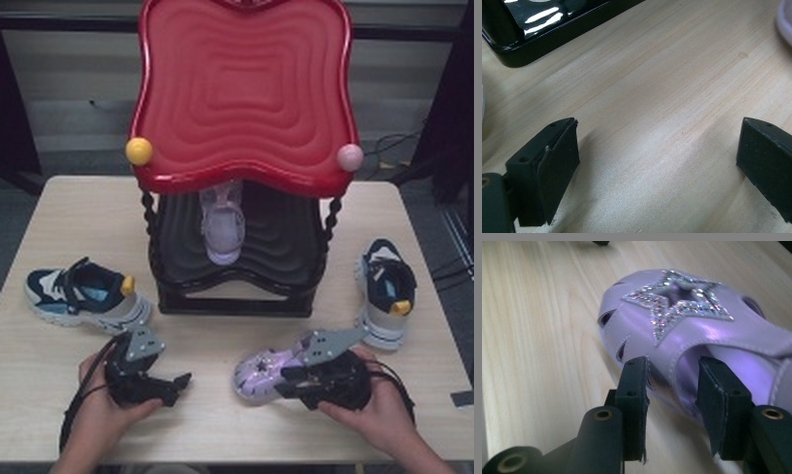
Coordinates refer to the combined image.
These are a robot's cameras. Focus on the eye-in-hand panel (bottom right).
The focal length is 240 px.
- the spot at pixel x=597, y=329 depth estimate (centimetres): 16.3
- the spot at pixel x=498, y=305 distance from lens (centimetres): 18.6
- spatial distance the spot at pixel x=590, y=424 to the spot at pixel x=606, y=369 (centimetres): 8.3
- the spot at pixel x=692, y=403 distance from lens (centimetres): 10.2
- camera proximity the spot at pixel x=606, y=369 vs the spot at pixel x=748, y=255: spot at pixel x=606, y=369
- more distant: the spot at pixel x=564, y=309 or the spot at pixel x=590, y=424: spot at pixel x=564, y=309
